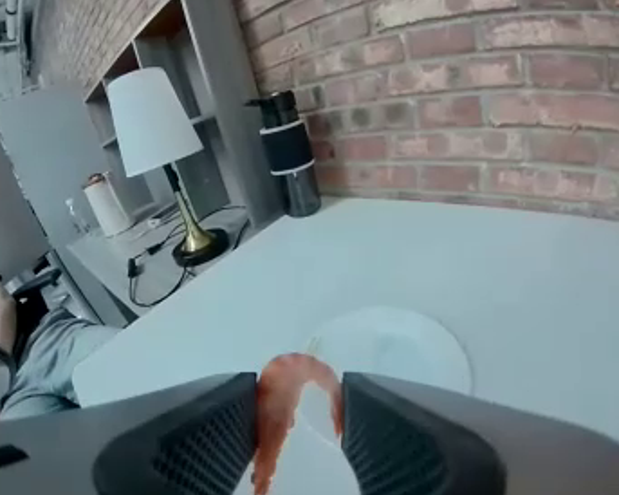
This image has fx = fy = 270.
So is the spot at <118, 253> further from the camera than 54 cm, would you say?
Yes
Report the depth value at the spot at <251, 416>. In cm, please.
That's 10.0 cm.
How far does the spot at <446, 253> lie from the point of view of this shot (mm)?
About 355 mm.
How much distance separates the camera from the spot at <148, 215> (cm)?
98.0 cm from the camera.
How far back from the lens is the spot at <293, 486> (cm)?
It's 15.8 cm away.
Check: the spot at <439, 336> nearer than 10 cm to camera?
No
